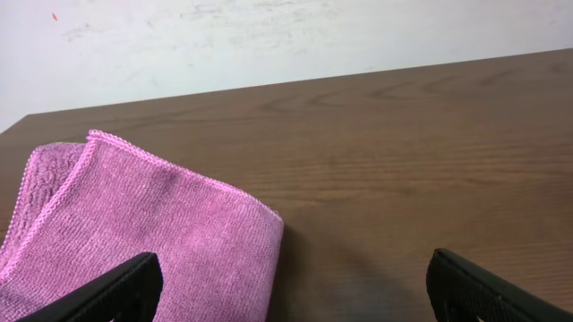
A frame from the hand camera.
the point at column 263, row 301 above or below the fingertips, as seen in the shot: below
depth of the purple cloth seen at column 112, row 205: 17 cm
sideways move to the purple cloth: left by 10 cm
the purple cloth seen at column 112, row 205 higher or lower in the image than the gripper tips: higher
